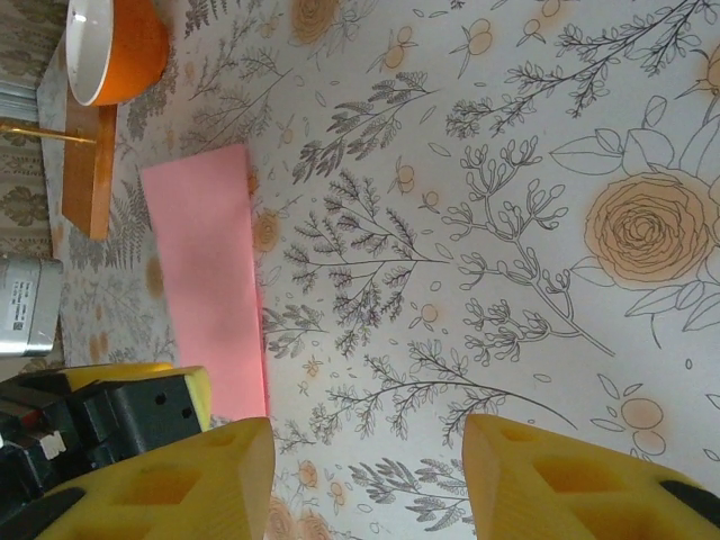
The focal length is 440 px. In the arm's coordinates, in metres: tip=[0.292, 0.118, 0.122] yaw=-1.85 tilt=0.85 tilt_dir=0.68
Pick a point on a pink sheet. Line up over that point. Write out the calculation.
Pink sheet: pixel (198, 199)
Spot straight below the gripper: (556, 357)
Offset right in the image ≈ -0.279 m
Offset up in the image ≈ 0.097 m
Image right, in the arm's axes = (cos(yaw), sin(yaw)) = (cos(-1.85), sin(-1.85)) = (-0.276, -0.961)
Image up, in the arm's axes = (-sin(yaw), cos(yaw)) = (0.961, -0.276)
Move = offset right × image right + offset up × image up = -0.279 × (-0.276, -0.961) + 0.097 × (0.961, -0.276) = (0.170, 0.241) m
Goal = tip + move = (0.292, 0.118) + (0.170, 0.241) = (0.462, 0.359) m
Length of the move = √(0.170² + 0.241²) = 0.295 m
Lined up before moving (within 0.02 m)? 0.295 ≥ 0.02, so no
